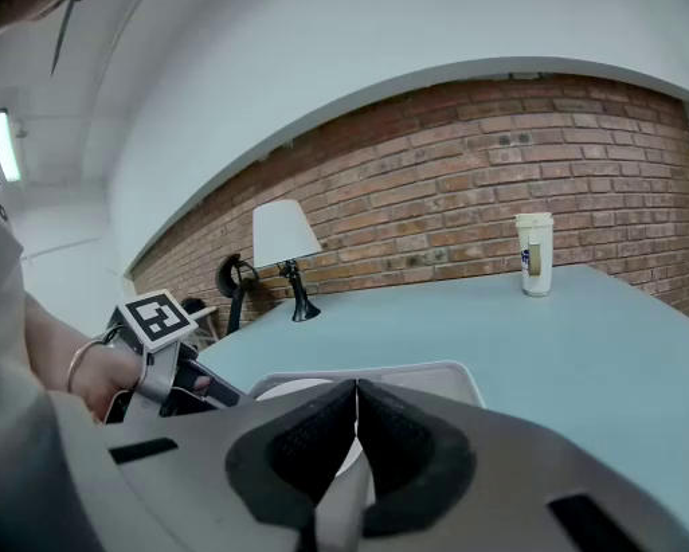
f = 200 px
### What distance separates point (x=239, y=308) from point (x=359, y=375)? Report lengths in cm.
~57.4cm

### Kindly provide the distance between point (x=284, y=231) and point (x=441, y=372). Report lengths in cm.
~50.1cm

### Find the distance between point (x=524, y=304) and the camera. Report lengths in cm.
~35.7cm

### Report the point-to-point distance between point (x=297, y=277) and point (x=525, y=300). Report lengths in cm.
~63.7cm

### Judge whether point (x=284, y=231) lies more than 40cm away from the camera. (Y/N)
Y

